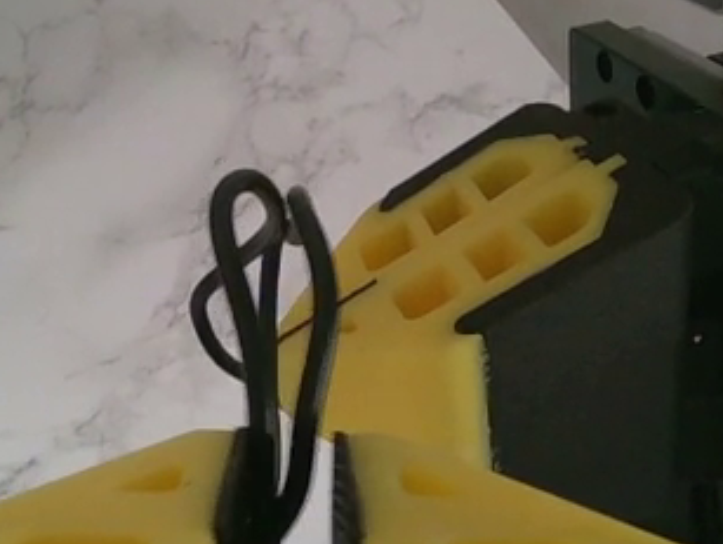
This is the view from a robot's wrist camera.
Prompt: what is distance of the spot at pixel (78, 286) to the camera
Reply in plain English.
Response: In camera coordinates, the spot at pixel (78, 286) has a depth of 14.9 inches.

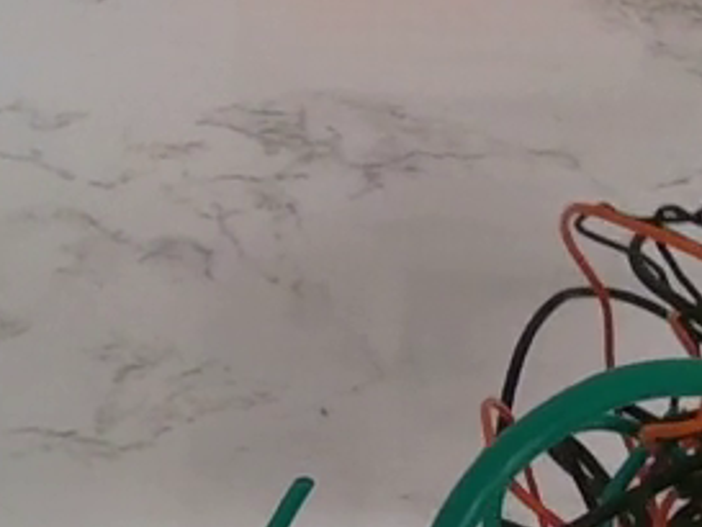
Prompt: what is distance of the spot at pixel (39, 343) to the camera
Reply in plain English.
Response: In camera coordinates, the spot at pixel (39, 343) has a depth of 13.0 inches.

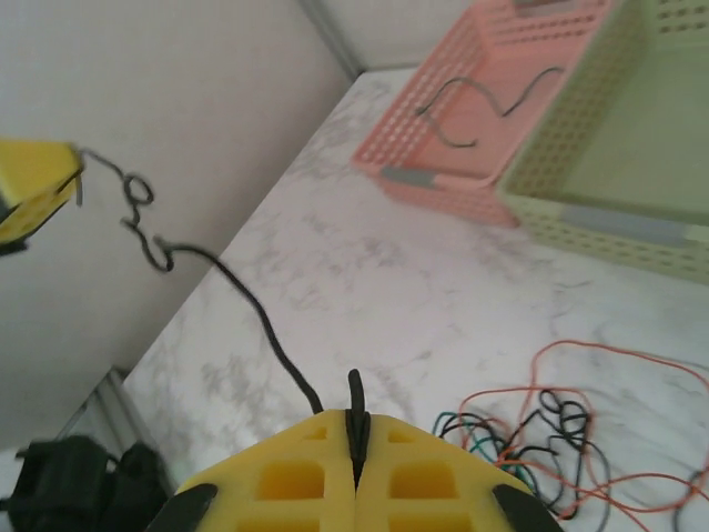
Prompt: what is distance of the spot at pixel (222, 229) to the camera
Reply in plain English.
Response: In camera coordinates, the spot at pixel (222, 229) has a depth of 31.9 inches.

